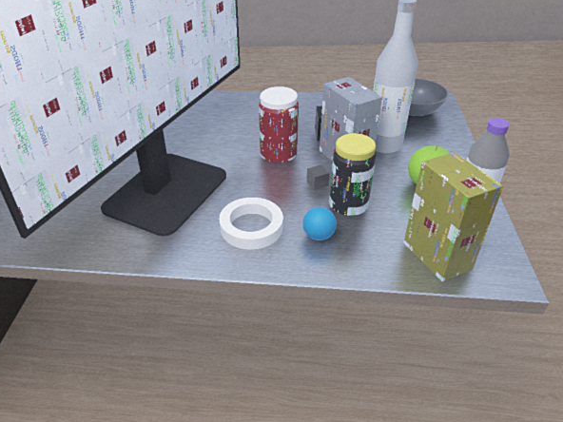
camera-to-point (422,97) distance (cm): 122.4
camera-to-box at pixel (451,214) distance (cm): 71.9
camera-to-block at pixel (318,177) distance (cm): 94.3
